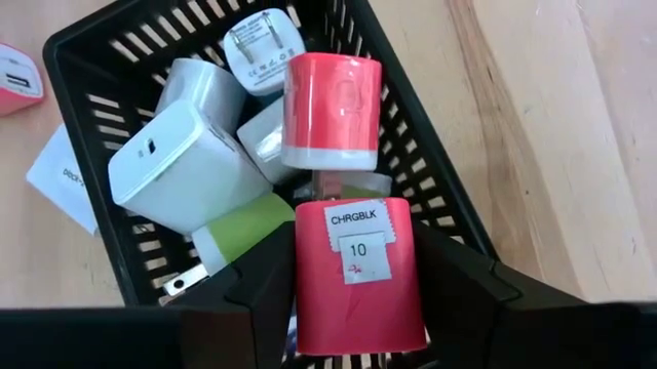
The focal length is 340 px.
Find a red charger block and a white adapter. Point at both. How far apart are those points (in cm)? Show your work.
Red charger block: at (359, 314), depth ≈ 8.4 cm
White adapter: at (263, 41), depth ≈ 12.8 cm
Difference across the image ≈ 9.3 cm
Depth difference = 12.8 − 8.4 = 4.4 cm
Straight-line distance = √(difference across the image² + depth difference²) = √(9.3² + 4.4²) = 10.3 cm
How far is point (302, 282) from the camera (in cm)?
8.9
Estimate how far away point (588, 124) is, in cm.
14.6
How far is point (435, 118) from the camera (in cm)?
15.4
